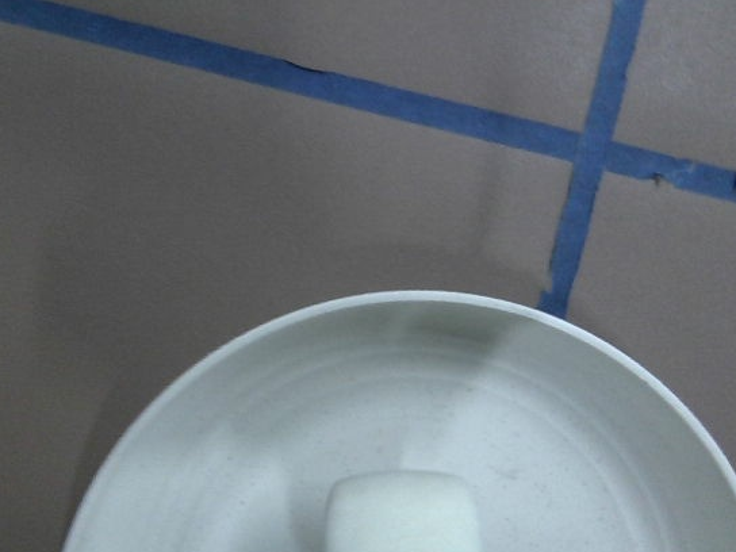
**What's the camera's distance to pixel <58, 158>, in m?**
0.208 meters or so.

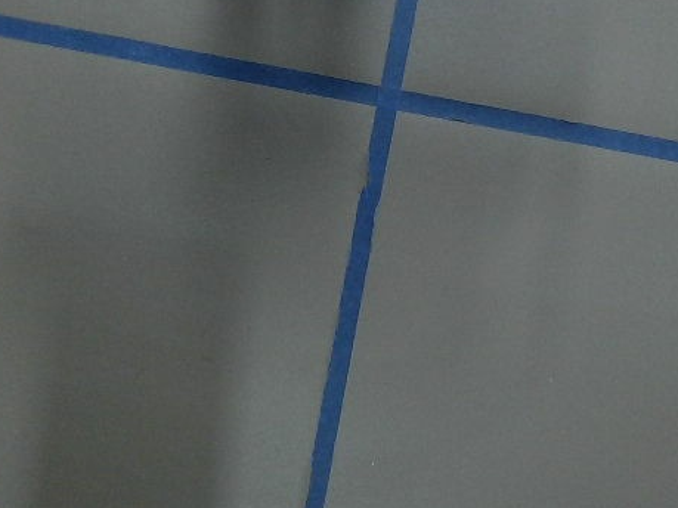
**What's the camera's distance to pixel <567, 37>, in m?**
0.326 meters or so.

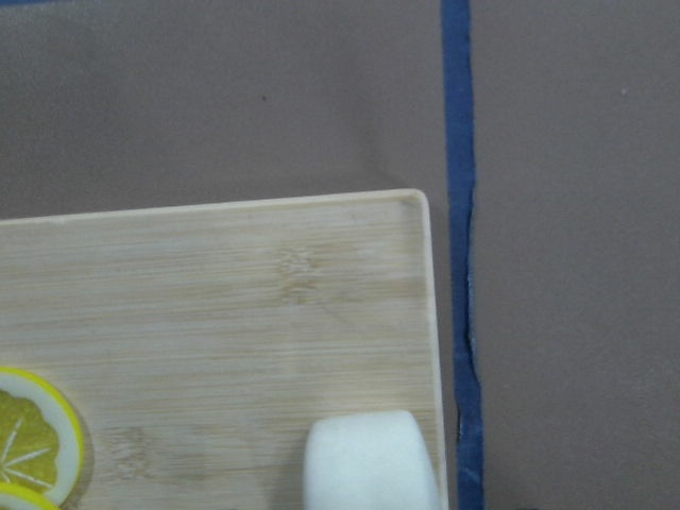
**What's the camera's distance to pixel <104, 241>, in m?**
0.164 meters or so.

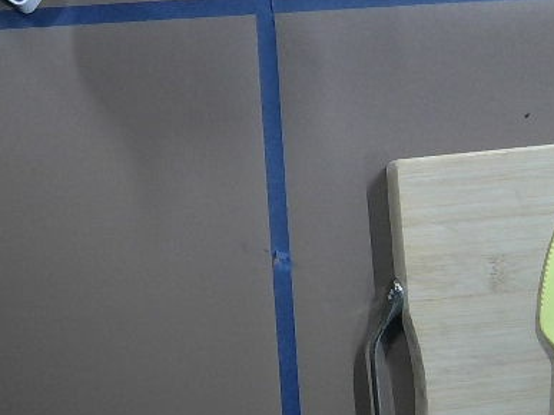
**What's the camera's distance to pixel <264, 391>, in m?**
0.342 meters or so.

